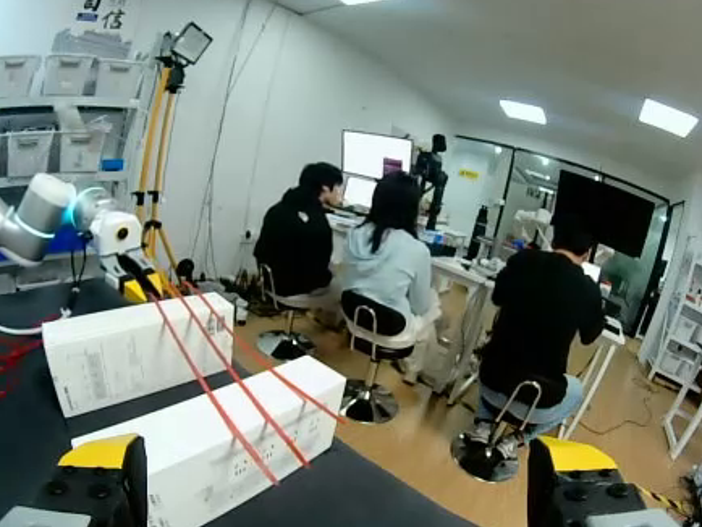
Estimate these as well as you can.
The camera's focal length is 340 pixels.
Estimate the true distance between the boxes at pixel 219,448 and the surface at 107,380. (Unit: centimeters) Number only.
22.6
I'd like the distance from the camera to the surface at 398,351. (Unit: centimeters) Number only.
146.0
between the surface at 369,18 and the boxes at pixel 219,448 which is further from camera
surface at 369,18
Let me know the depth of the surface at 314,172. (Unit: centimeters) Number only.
175.5
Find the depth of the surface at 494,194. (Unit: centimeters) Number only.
539.9
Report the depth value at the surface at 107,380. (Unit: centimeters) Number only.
33.0
